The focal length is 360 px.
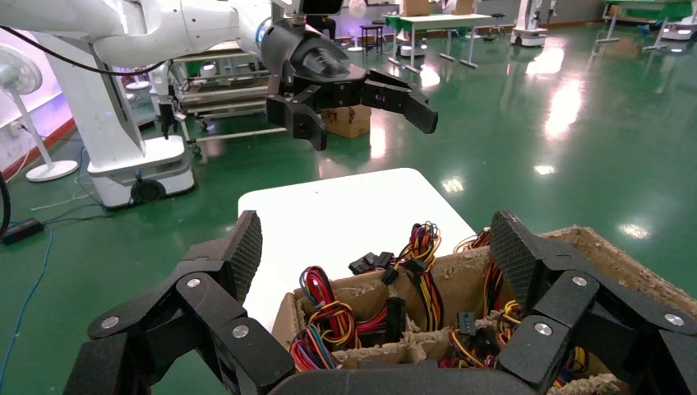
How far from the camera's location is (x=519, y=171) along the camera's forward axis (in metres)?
2.225

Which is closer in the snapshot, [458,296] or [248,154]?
[458,296]

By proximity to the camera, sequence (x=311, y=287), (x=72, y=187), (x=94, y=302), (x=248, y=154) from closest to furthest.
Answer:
(x=311, y=287)
(x=94, y=302)
(x=72, y=187)
(x=248, y=154)

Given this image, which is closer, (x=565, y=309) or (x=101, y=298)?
(x=565, y=309)

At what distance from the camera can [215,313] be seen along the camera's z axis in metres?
0.087

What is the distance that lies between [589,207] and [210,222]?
1.965 metres

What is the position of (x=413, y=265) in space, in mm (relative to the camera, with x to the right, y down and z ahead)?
(67, 69, 387)

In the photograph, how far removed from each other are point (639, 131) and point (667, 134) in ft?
0.553

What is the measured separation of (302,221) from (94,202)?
159.6 cm

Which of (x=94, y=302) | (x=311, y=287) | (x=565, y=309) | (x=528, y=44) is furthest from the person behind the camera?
(x=528, y=44)

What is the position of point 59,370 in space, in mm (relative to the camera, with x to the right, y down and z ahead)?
(-918, 533, 1119)

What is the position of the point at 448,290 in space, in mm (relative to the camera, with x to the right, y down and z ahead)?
(121, 111, 443)

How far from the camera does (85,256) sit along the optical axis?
1565mm

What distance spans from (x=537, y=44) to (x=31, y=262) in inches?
246.58

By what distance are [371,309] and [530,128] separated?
2.797 meters

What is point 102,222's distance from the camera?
1.773m

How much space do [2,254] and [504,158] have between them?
2741 mm

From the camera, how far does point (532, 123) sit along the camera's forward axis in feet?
9.375

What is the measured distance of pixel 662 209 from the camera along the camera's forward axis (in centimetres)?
184.8

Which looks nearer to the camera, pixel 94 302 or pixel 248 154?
pixel 94 302

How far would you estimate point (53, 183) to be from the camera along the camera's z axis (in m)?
2.103

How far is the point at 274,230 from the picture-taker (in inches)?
36.50

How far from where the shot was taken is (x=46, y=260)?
153.7 centimetres
